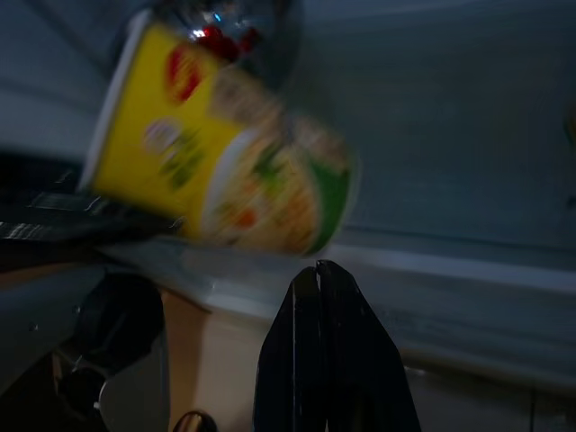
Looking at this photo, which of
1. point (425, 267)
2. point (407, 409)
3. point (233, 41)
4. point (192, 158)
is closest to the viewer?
point (407, 409)

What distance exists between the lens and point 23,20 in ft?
1.017

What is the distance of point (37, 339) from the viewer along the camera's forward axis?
319 millimetres

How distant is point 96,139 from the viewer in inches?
4.40

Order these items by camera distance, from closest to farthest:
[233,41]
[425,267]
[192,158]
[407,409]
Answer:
[407,409] < [192,158] < [425,267] < [233,41]

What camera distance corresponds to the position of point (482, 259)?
0.265m

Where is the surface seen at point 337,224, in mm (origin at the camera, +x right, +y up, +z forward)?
(24, -6, 177)

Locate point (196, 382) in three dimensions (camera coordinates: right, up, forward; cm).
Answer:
(-17.0, -31.6, 67.1)

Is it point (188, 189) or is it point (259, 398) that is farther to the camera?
point (188, 189)

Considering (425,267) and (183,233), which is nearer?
(183,233)

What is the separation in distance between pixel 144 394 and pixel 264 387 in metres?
0.404

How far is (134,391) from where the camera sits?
0.387 m

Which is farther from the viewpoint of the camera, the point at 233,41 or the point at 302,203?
the point at 233,41

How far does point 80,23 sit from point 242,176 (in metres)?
0.334

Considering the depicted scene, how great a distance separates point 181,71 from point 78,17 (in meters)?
0.319

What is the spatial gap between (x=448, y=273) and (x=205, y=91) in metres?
0.216

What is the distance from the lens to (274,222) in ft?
0.510

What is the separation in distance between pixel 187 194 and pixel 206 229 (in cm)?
1.8

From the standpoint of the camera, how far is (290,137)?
149 millimetres

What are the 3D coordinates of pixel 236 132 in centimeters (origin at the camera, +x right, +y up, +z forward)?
(-1.9, 2.9, 13.3)

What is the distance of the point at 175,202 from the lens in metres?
0.131

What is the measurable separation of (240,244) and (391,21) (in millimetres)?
326

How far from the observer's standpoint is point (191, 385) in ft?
2.203
